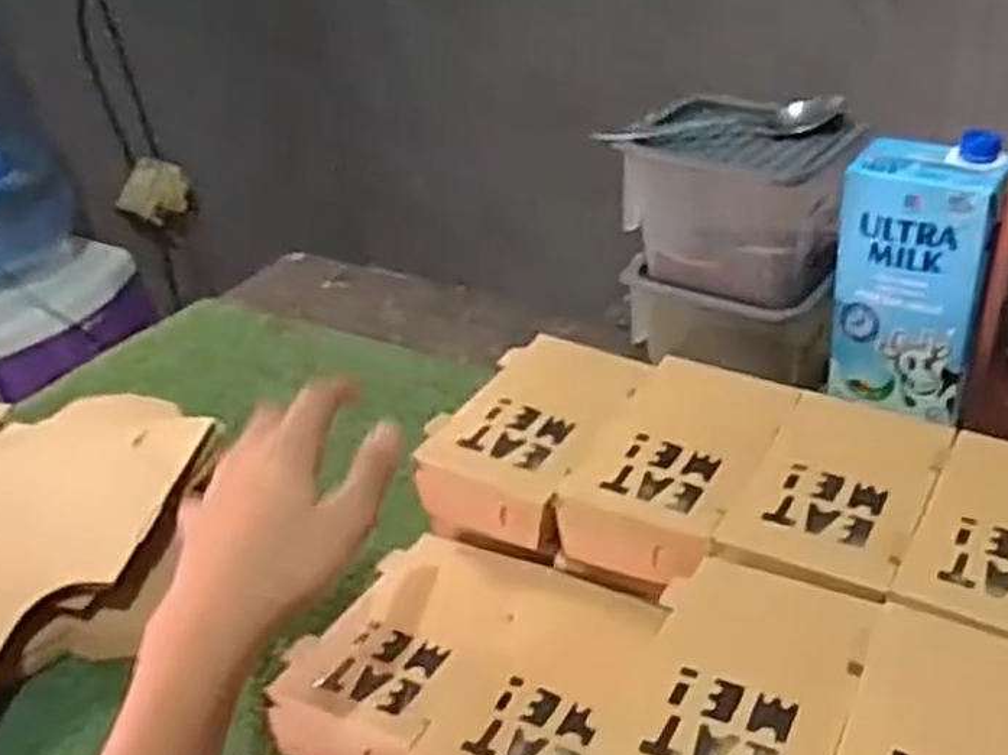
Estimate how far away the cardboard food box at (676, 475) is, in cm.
57.4
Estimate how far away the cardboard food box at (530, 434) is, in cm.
61.5
